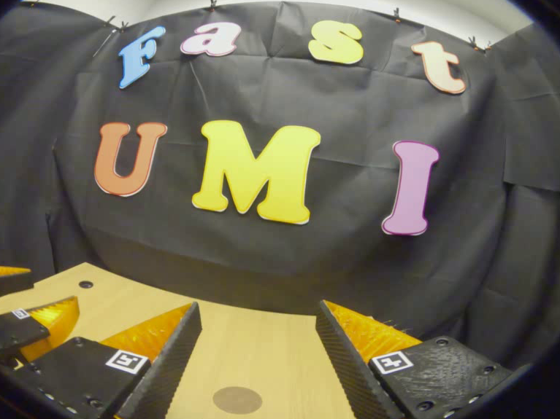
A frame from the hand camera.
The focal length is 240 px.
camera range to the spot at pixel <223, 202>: 68.3 cm.
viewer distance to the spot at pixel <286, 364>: 45.2 cm.
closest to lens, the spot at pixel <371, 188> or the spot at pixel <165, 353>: The spot at pixel <165, 353>.
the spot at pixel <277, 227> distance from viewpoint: 67.4 cm.
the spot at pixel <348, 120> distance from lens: 64.2 cm.
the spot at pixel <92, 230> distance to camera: 67.7 cm.
